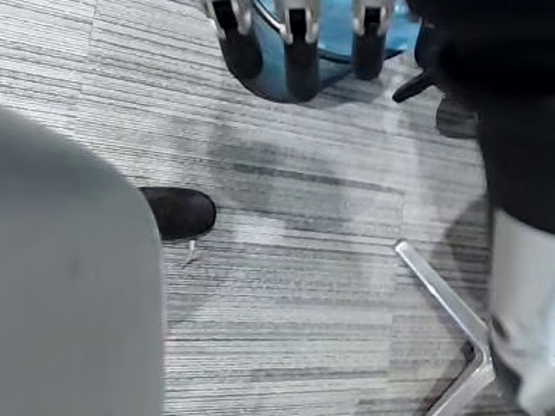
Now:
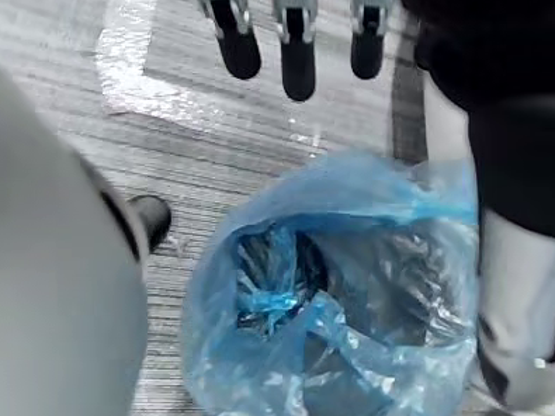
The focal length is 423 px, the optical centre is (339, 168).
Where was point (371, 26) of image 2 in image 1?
on the gripper
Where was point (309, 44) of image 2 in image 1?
on the gripper
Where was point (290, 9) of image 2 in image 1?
on the gripper
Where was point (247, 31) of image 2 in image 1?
on the gripper
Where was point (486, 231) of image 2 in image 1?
on the gripper
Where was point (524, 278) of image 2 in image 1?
on the gripper
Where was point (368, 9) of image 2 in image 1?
on the gripper
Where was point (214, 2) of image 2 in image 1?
on the gripper
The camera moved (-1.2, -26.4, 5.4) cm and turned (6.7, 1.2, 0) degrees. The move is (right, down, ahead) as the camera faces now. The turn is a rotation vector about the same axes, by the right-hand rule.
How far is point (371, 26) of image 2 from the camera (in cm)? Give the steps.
In image 1: it moves with the camera, so can't triangulate
Depth by eye ≈ 16.9 cm
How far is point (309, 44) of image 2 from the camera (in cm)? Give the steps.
In image 1: it moves with the camera, so can't triangulate
Depth by eye ≈ 17.1 cm
